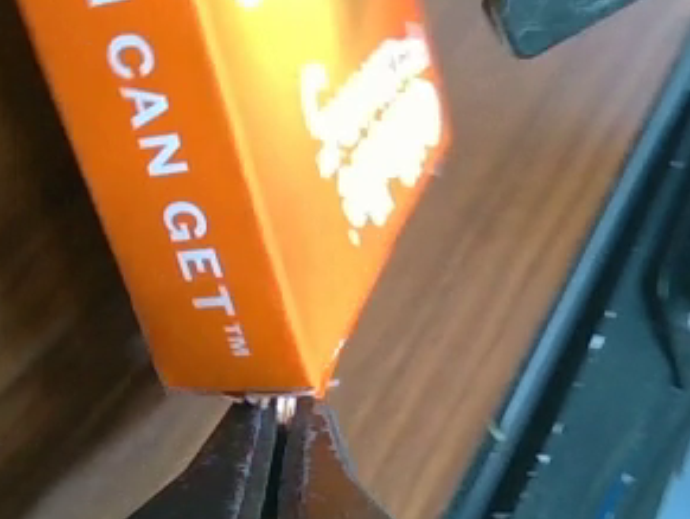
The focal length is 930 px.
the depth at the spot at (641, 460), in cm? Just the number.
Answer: 39.1
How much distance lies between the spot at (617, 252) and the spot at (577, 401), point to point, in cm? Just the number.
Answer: 7.3
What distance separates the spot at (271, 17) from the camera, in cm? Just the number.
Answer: 12.8
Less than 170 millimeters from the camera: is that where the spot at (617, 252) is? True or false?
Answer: False.
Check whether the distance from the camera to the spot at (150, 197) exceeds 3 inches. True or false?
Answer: True.
